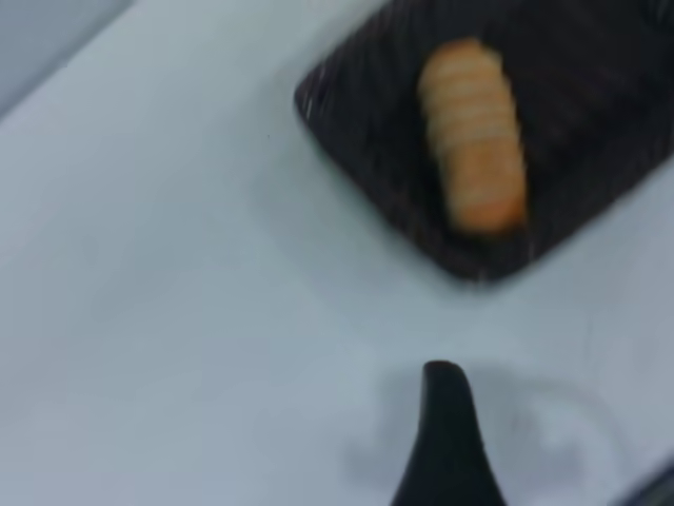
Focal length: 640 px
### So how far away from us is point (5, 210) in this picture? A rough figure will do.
Point (5, 210) sits about 55 centimetres away.

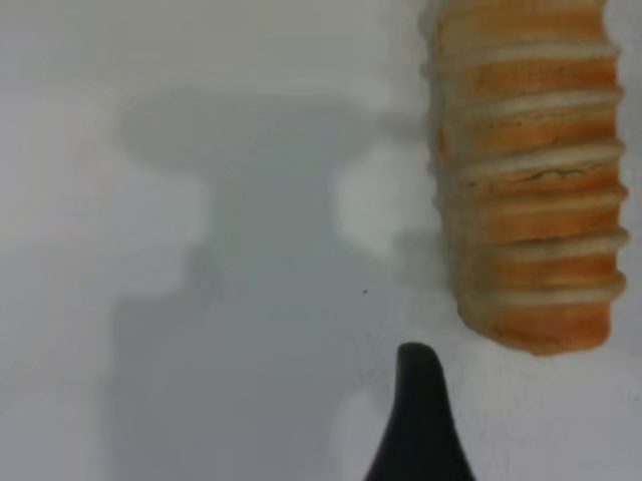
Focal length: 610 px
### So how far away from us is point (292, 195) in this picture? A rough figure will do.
Point (292, 195) sits about 24 centimetres away.

